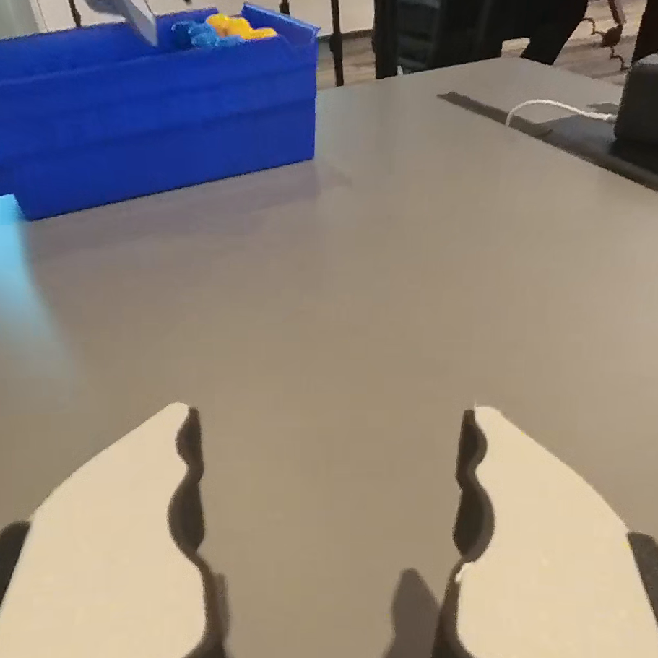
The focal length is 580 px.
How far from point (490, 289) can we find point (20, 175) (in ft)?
1.256

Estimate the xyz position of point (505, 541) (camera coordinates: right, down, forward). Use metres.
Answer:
(0.027, 0.033, 0.083)

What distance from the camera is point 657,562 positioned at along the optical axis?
3.11 inches

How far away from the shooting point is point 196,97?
0.529 m

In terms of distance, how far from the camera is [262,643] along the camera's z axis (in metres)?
0.183

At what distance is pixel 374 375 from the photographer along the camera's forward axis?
0.308 m

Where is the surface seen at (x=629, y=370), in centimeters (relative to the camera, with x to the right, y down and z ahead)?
(15.3, 2.4, 29.6)

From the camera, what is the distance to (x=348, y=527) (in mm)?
224

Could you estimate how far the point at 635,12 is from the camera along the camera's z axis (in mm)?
5250

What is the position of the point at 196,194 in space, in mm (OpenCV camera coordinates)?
(-116, -108, 550)

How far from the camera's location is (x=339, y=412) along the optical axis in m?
0.286

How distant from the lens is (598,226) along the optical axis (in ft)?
1.430

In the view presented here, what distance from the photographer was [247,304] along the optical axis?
383 mm
